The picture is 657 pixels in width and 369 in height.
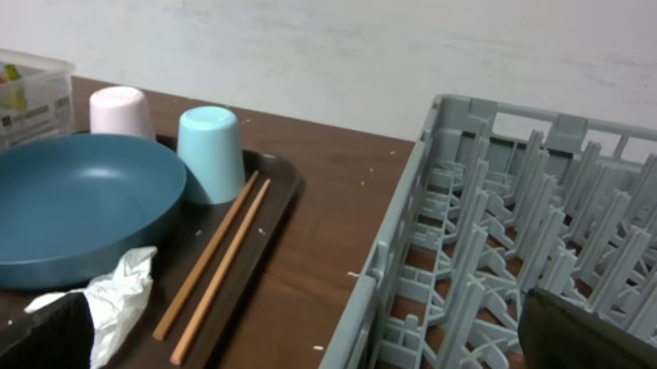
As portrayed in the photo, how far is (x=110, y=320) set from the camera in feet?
0.851

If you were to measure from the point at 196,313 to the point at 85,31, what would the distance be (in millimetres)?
628

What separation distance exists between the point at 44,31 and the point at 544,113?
0.819m

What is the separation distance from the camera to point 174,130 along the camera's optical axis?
1.901 feet

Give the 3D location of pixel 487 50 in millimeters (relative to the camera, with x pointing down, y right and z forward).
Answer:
(-172, 203, 539)

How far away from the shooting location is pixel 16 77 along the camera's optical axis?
46.9 centimetres

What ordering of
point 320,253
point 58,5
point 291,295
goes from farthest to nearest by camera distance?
point 58,5
point 320,253
point 291,295

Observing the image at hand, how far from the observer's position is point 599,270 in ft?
1.286

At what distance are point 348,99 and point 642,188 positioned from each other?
1.219 feet

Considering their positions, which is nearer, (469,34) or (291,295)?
(291,295)

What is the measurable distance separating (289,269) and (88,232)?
0.614 feet

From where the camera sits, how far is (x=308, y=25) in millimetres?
585

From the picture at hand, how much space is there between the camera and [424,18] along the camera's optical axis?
54.1 centimetres

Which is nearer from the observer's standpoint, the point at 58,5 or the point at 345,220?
the point at 345,220

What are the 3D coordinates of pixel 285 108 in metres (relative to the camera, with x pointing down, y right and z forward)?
(-0.121, -0.069, 0.659)

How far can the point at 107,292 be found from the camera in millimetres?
273

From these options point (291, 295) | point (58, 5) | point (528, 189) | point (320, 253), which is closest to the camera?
point (291, 295)

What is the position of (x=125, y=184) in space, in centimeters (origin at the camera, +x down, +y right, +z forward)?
(0.0, -21.1, 42.3)

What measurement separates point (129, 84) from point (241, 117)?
9.75 inches

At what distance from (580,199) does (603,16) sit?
21.5 centimetres

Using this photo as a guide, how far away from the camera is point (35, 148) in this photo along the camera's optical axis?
1.307 ft

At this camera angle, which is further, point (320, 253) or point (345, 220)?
point (345, 220)

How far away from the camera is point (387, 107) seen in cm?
61.2
